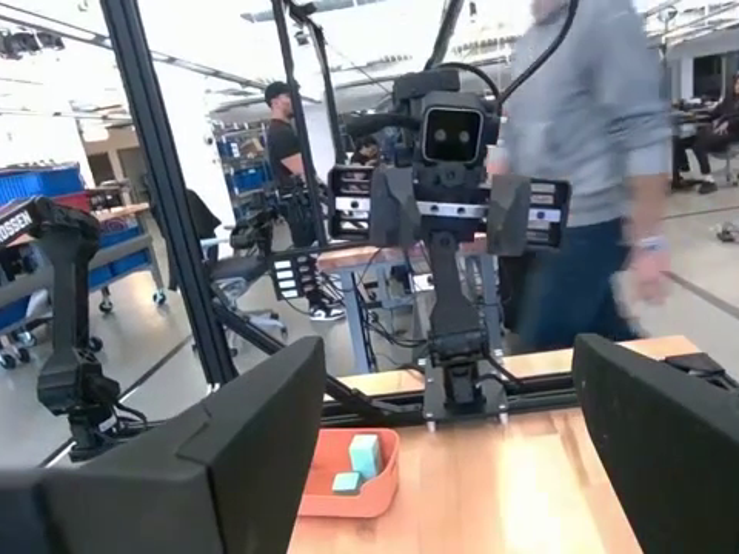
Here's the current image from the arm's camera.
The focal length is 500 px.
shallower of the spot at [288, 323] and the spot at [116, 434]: The spot at [116, 434].
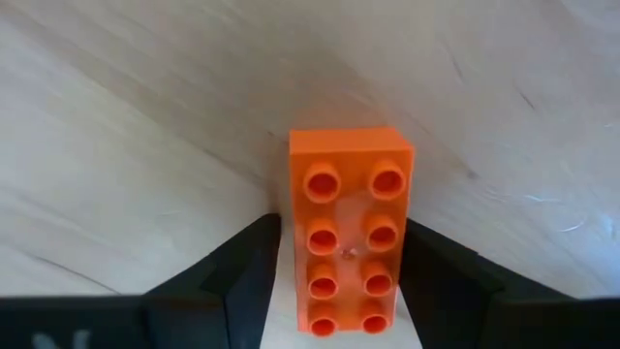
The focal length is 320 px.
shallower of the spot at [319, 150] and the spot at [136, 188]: The spot at [319, 150].
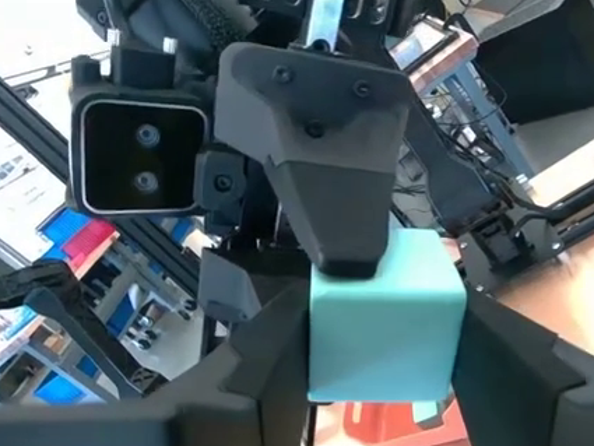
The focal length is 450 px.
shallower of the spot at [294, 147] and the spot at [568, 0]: The spot at [294, 147].
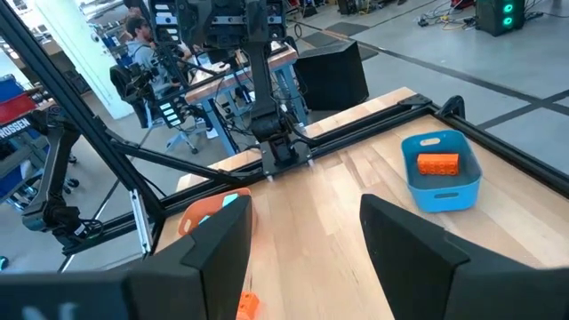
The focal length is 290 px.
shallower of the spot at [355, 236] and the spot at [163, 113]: The spot at [355, 236].
